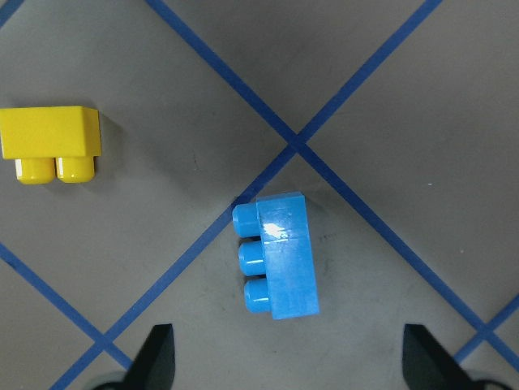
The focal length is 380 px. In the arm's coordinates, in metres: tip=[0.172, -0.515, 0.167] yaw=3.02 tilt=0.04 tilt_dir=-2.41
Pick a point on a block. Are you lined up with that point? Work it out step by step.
Block: pixel (280, 256)
Spot straight below the gripper: (274, 257)
Gap right in the image ~ 0.005 m
Gap up in the image ~ 0.002 m
Image right, in the arm's axes = (cos(yaw), sin(yaw)) = (cos(3.02), sin(3.02)) = (-0.993, 0.121)
Image up, in the arm's axes = (-sin(yaw), cos(yaw)) = (-0.121, -0.993)
Move = gap right * image right + gap up * image up = 0.005 * (-0.993, 0.121) + 0.002 * (-0.121, -0.993) = (-0.005, -0.001) m
Target = tip + move = (0.172, -0.515) + (-0.005, -0.001) = (0.167, -0.516) m
Distance to move = sqrt((-0.005)**2 + (-0.001)**2) = 0.005 m
Lined up (within 0.02 m)? 0.005 < 0.02, so yes
